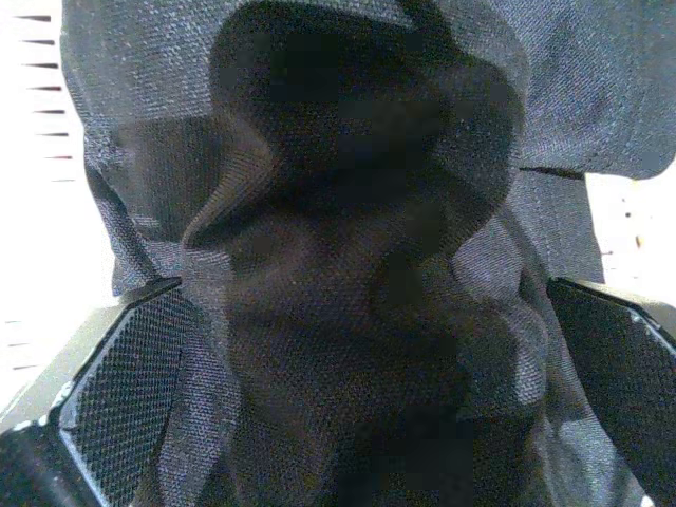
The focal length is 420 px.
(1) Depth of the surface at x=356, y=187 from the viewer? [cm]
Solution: 7.8 cm.
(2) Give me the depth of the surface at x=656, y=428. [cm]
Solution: 7.5 cm.
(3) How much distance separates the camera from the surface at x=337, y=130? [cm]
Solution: 7.5 cm.
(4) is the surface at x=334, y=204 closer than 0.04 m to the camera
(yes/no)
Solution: No.
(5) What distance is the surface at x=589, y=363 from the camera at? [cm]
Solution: 9.1 cm.
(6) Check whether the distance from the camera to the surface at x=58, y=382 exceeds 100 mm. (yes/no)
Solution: No.
